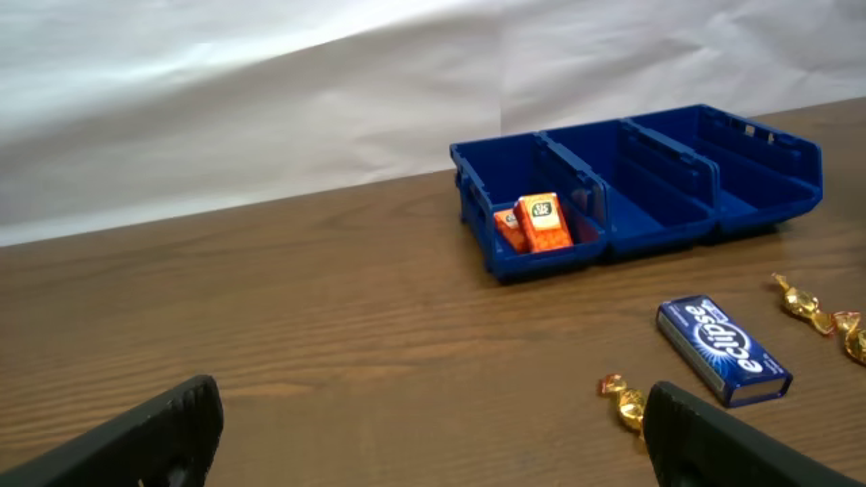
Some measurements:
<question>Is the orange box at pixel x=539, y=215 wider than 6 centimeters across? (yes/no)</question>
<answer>no</answer>
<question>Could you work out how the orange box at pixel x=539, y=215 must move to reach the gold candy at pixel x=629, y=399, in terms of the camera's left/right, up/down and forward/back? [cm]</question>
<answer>right: 2.3 centimeters, down: 12.2 centimeters, back: 12.6 centimeters</answer>
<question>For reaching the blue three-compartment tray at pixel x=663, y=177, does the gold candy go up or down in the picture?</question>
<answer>up</answer>
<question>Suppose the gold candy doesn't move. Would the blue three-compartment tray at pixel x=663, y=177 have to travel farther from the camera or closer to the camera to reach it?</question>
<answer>closer</answer>
